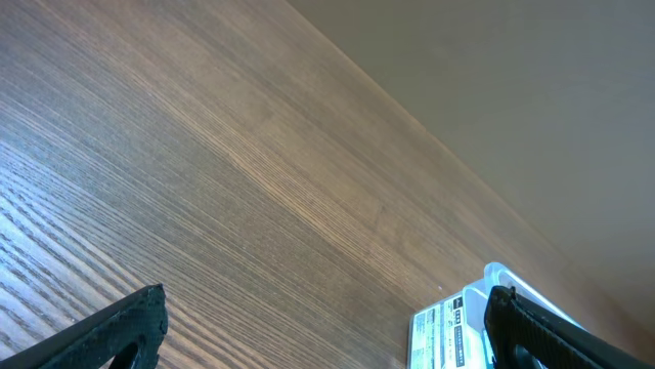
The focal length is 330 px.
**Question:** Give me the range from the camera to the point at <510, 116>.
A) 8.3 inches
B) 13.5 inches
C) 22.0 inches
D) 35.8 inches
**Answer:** C

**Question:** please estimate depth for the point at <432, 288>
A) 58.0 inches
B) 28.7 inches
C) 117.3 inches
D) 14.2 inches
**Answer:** D

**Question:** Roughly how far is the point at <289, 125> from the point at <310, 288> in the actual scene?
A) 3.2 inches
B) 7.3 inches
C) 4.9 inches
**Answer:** B

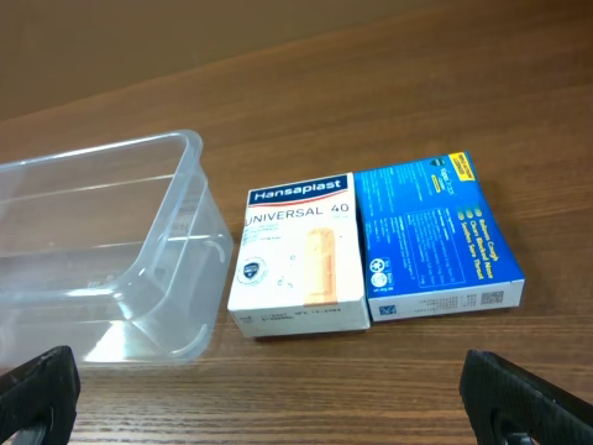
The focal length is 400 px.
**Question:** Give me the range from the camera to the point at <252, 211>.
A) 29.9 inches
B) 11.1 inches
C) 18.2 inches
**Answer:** B

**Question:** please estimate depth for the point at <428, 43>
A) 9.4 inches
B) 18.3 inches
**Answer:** B

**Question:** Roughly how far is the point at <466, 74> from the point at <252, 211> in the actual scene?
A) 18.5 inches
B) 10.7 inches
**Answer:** B

